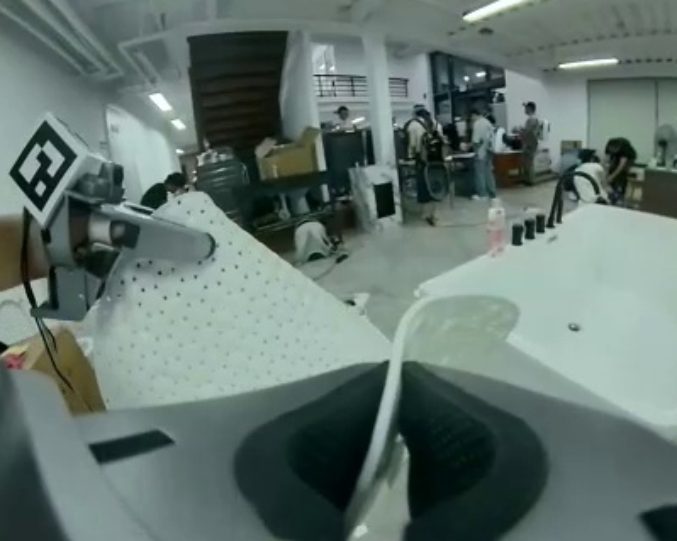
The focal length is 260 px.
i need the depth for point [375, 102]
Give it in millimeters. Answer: The depth is 3023 millimeters.
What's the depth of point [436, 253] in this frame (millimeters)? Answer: Estimated at 2314 millimeters.
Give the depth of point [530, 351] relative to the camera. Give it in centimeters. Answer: Approximately 42.9 centimeters.
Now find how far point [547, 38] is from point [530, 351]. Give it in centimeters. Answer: Straight line: 545.5 centimeters.
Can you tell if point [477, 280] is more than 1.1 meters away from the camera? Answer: no
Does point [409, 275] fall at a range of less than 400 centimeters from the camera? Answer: yes
